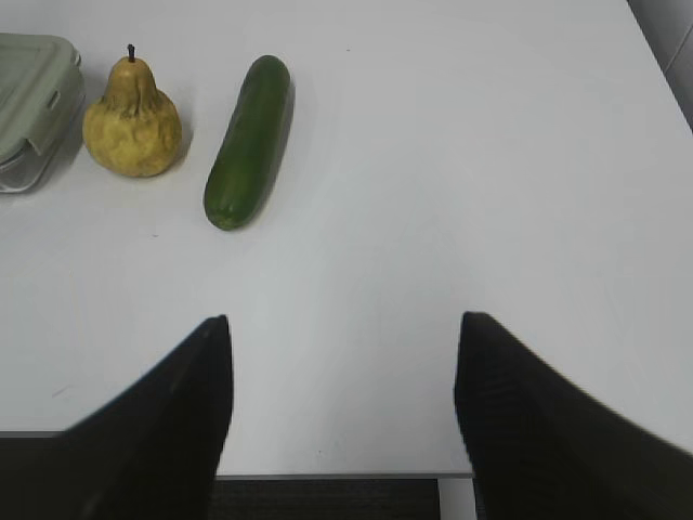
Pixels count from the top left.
> Can you tell how far the cucumber at <247, 142> is from the camera, in centimeters? Just the number.
40.4
> Given 19 cm, is the spot at <14, 90> nearer the camera than that? Yes or no?
No.
> Q: distance between the spot at <112, 131> and the cucumber at <247, 142>, in centimeters? Just the number.
9.6
